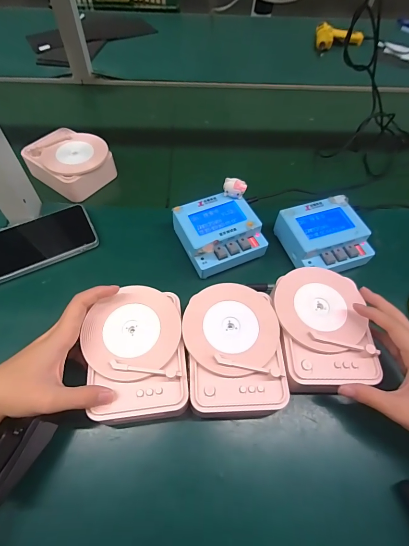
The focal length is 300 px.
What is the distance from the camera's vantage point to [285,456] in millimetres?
299

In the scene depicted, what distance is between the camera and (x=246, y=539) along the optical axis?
274 millimetres

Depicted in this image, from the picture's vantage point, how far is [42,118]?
2.252 ft

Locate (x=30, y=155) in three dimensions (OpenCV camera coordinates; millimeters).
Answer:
(-278, -188, 474)

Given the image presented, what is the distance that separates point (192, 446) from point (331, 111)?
647 millimetres

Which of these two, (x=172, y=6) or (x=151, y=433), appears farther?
(x=172, y=6)

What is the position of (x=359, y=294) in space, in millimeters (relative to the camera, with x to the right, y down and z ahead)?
(177, 24, 340)

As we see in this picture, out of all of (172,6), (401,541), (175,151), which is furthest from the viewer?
(172,6)

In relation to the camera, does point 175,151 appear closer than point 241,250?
No

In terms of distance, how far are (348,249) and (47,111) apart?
2.344ft

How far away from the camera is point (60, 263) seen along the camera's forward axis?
1.328 feet

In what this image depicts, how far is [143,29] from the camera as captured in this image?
84.4 centimetres

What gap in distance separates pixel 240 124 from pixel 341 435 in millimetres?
605

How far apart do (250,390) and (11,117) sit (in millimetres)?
738

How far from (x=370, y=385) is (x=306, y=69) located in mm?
829

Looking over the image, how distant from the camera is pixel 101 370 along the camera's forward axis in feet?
0.95

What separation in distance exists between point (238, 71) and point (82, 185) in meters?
0.62

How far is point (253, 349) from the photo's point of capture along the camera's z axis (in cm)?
30.5

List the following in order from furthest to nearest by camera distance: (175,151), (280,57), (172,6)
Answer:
1. (172,6)
2. (280,57)
3. (175,151)

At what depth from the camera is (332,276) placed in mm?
354

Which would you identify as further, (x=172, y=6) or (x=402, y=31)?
(x=172, y=6)

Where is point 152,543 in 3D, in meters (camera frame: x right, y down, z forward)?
(-0.048, 0.248, 0.272)

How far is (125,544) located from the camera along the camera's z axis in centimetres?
26.8
